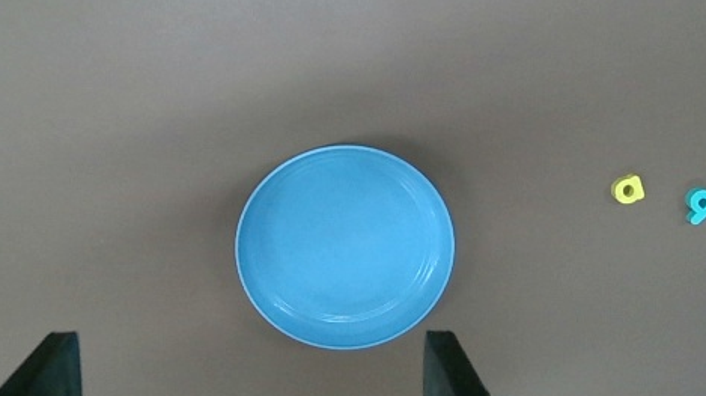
gripper to the blue plate at column 343, row 237: go left or go right? right
Estimate how much forward motion is left before the fingertips draw level with the blue plate at column 343, row 237. Give it in centimeters. Just the number. 37.2
